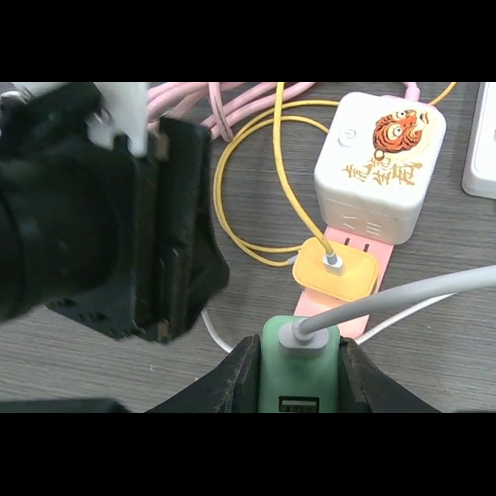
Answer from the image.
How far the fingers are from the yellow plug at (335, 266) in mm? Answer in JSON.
{"value_mm": 55}
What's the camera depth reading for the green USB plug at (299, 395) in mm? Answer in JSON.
{"value_mm": 124}
